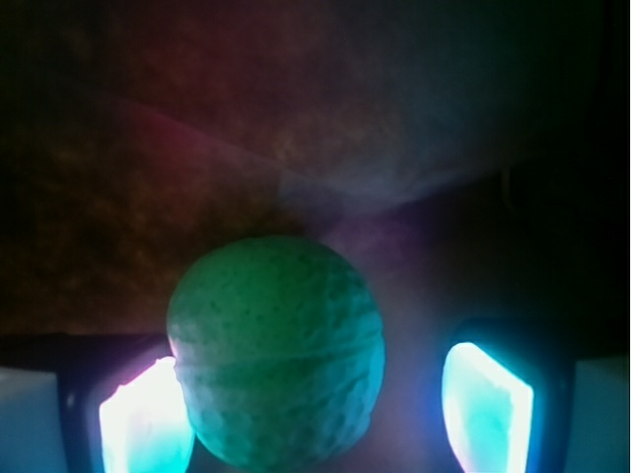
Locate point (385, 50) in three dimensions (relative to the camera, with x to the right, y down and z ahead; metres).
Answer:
(0.021, -0.047, 0.078)

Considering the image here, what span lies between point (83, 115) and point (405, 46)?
8.3 cm

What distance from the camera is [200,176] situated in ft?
0.28

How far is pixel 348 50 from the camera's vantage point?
0.08 m

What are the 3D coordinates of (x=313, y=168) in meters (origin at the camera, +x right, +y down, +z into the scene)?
(0.004, -0.020, 0.088)

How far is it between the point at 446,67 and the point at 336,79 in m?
0.03

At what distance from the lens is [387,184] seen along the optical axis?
9.1 centimetres

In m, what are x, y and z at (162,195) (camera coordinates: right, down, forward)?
(-0.037, -0.012, 0.087)

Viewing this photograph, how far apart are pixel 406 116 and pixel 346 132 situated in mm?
16

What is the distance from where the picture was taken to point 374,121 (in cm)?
8.5

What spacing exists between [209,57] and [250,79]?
0.036 feet

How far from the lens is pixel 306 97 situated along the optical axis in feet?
0.27

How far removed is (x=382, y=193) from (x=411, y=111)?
23 millimetres

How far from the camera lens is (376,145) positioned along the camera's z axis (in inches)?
3.44

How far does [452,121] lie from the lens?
85 millimetres

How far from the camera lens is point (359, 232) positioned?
94mm

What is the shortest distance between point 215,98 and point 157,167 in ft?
0.08

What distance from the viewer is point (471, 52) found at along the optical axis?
0.08 m
